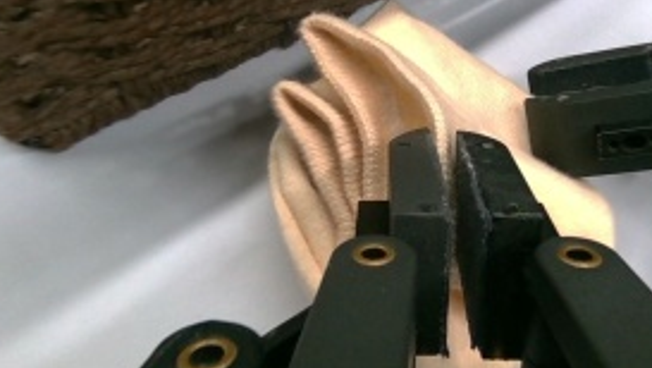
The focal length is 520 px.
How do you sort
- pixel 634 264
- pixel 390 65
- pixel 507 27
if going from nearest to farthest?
1. pixel 390 65
2. pixel 634 264
3. pixel 507 27

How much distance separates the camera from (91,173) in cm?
14.3

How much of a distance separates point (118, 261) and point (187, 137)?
40 millimetres

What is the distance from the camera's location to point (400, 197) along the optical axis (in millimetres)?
81

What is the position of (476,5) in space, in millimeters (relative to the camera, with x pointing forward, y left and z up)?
(211, -64, 75)

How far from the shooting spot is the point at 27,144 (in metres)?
0.143

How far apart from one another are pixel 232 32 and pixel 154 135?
38 millimetres

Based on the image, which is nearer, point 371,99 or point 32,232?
point 371,99

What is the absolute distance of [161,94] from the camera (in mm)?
156

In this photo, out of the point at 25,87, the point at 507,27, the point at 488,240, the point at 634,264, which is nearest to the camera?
the point at 488,240

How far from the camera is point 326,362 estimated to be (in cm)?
5.6

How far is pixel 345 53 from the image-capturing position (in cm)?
10.9

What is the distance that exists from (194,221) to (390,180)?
0.069 meters

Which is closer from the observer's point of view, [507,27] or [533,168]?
[533,168]

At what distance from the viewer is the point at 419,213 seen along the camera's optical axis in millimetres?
76

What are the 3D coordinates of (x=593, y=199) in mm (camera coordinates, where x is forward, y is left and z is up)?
(124, -68, -4)

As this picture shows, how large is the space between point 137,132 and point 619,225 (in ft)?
0.487

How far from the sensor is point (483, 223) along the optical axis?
7.6cm

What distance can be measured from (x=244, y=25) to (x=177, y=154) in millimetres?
44

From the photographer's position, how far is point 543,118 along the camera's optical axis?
130mm

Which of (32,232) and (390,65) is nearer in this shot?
(390,65)

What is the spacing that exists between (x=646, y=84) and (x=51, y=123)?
0.501 feet

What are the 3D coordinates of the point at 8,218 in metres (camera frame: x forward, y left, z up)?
(0.133, 0.075, -0.008)
